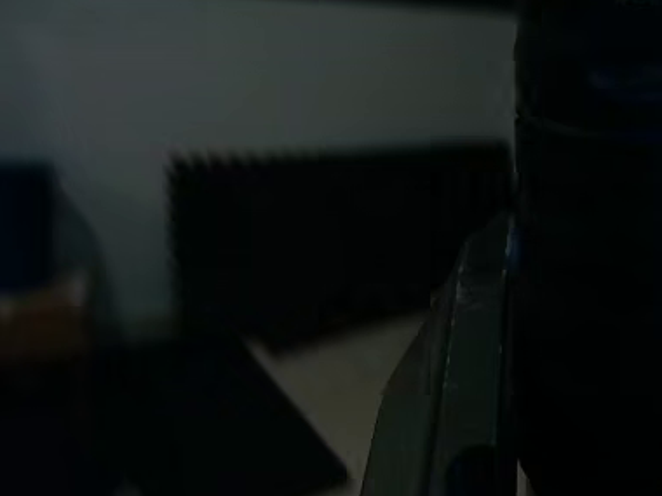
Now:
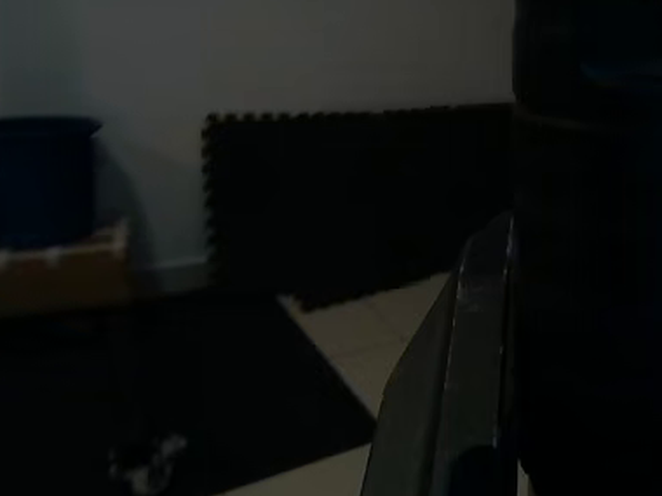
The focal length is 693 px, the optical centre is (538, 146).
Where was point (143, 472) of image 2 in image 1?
out of view
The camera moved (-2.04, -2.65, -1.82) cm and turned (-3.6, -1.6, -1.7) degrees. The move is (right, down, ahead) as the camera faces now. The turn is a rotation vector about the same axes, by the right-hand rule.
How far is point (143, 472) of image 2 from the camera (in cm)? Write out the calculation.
Same point in image 1: out of view, so can't triangulate
Depth by eye ≈ 120.6 cm
